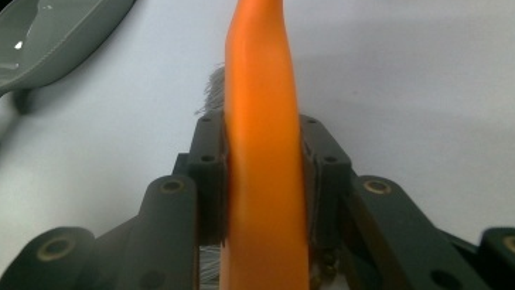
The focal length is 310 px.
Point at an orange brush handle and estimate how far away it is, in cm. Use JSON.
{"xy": [265, 251], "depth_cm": 7.4}
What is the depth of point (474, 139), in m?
0.11
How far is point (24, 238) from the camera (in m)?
0.20
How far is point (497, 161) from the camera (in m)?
0.10
